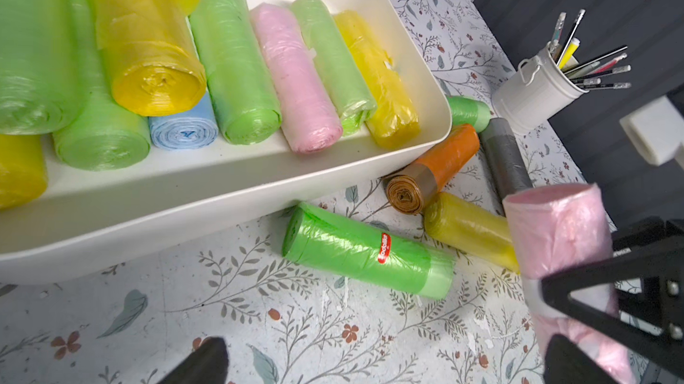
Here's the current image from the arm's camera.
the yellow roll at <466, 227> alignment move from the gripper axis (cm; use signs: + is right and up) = 8.4, -10.6
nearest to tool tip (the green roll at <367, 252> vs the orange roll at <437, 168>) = green roll
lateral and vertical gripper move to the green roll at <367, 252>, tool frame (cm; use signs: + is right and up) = -1.2, -8.0
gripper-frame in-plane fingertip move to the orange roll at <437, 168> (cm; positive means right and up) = 5.6, -6.1
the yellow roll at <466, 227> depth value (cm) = 32.3
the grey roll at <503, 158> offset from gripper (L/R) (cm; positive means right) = 16.3
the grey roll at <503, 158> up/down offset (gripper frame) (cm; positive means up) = -9.4
